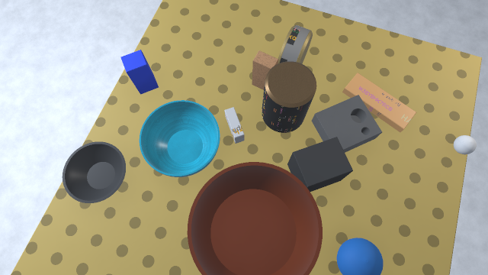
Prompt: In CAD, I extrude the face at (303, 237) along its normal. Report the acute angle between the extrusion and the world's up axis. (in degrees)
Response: 72

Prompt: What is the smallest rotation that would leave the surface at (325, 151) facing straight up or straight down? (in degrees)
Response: 0

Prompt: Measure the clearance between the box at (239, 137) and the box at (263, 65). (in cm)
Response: 6

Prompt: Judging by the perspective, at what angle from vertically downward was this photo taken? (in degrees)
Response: 20

